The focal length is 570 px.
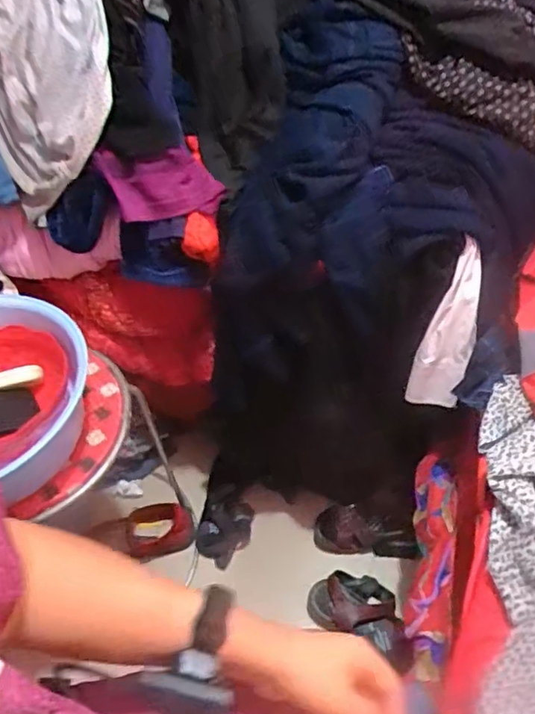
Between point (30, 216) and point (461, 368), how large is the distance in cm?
60.4

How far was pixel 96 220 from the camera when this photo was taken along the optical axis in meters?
0.76

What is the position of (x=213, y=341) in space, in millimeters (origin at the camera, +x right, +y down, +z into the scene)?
(-81, -23, 871)

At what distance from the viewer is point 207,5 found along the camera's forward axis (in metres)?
0.74

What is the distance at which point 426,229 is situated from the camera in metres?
0.66

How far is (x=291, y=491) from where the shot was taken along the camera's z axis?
3.603ft

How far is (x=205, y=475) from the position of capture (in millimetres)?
1115

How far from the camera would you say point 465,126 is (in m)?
0.66

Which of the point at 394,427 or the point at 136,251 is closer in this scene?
the point at 136,251

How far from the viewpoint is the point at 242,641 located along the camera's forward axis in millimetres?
426

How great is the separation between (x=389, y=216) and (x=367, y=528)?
0.64 m

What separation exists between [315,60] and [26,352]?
506 mm

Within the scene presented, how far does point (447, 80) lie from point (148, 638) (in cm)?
64.4

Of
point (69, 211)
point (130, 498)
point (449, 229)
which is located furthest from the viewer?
point (130, 498)

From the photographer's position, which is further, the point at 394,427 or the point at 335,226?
the point at 394,427

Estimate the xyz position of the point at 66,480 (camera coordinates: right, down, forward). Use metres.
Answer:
(-0.234, 0.144, 0.667)

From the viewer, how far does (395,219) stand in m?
0.67

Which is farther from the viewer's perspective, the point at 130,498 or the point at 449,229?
the point at 130,498

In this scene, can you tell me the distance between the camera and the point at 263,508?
3.545ft

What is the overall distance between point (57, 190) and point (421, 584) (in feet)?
2.22

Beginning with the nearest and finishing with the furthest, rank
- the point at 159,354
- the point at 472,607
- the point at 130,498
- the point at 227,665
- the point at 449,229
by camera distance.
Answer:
the point at 227,665
the point at 472,607
the point at 449,229
the point at 159,354
the point at 130,498

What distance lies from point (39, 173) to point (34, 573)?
54.3cm

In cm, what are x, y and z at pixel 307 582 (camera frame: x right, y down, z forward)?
(7.3, 41.7, 106.5)
